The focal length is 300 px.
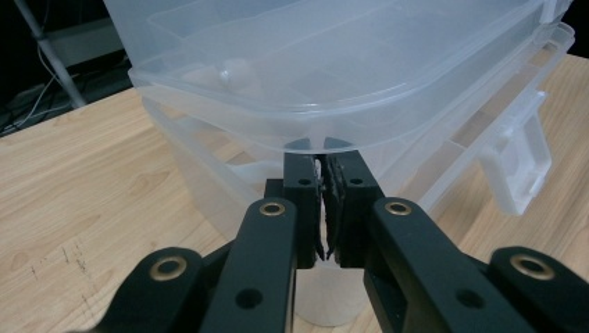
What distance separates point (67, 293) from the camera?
0.667 feet

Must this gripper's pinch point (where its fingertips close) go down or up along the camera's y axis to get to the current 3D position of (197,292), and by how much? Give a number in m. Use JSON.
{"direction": "down", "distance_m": 0.029}

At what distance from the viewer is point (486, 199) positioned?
0.258m

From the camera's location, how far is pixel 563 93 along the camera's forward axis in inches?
14.73

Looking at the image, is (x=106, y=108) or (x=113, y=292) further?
(x=106, y=108)

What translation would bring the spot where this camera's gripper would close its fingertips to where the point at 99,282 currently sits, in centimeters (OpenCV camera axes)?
(-14.1, 8.6, 10.1)

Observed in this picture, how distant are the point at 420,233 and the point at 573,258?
23.5 centimetres

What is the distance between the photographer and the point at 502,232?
0.767ft

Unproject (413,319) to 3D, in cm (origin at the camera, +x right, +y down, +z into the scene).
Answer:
(2.3, 3.0, 5.8)

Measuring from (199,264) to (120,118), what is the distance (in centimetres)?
35.0

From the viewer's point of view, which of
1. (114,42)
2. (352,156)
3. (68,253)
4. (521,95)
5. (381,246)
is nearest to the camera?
(381,246)

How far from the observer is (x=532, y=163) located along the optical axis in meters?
0.201

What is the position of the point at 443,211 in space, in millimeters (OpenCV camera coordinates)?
(123, 37, 249)

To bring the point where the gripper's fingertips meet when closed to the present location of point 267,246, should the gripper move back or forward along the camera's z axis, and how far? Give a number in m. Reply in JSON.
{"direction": "back", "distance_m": 0.044}

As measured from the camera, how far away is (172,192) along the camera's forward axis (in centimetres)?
26.8

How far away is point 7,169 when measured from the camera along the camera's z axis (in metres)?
0.290

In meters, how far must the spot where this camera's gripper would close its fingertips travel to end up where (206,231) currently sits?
0.161

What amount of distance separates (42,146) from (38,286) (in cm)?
17.4

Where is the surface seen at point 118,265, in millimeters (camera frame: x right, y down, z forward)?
(-128, 72, 218)

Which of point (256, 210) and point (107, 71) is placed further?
point (107, 71)

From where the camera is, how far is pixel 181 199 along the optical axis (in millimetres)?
263

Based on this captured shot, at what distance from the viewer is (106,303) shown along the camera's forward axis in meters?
0.198

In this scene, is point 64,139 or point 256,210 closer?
point 256,210

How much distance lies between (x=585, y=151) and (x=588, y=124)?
0.056 meters

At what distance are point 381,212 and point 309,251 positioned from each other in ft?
0.079

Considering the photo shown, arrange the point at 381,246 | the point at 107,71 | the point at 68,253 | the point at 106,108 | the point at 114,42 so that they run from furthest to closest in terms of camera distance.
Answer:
the point at 107,71 → the point at 114,42 → the point at 106,108 → the point at 68,253 → the point at 381,246
